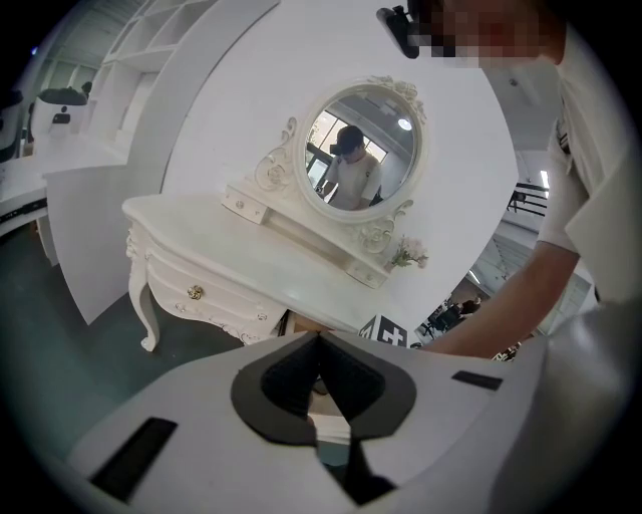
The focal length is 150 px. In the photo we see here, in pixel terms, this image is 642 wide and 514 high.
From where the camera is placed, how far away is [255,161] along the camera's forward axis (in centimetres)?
53.1

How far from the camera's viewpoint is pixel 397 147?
1.752 ft

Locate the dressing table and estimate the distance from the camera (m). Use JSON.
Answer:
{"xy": [232, 251], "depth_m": 0.333}

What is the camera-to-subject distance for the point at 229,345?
0.34 metres

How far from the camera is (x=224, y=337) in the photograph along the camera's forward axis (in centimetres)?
34.4

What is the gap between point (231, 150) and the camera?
1.682 feet

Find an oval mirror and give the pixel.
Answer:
[360, 151]

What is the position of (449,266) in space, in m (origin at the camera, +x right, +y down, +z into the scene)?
(0.806, 0.057, 0.762)

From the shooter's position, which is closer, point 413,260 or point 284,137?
point 284,137

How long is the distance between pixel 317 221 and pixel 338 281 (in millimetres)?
275

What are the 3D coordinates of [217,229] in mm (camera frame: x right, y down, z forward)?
(-278, -77, 366)

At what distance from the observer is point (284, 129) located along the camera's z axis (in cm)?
48.0

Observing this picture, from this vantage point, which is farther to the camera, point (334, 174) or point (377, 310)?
point (334, 174)

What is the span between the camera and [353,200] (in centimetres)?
62.6

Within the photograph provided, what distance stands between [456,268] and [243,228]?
1181 mm

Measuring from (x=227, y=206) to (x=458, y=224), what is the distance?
3.686 feet

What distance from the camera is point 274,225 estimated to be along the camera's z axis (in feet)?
2.00

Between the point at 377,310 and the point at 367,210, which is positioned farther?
the point at 367,210

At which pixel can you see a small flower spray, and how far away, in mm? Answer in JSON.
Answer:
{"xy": [409, 253], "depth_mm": 583}

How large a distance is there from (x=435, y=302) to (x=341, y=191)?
963 mm
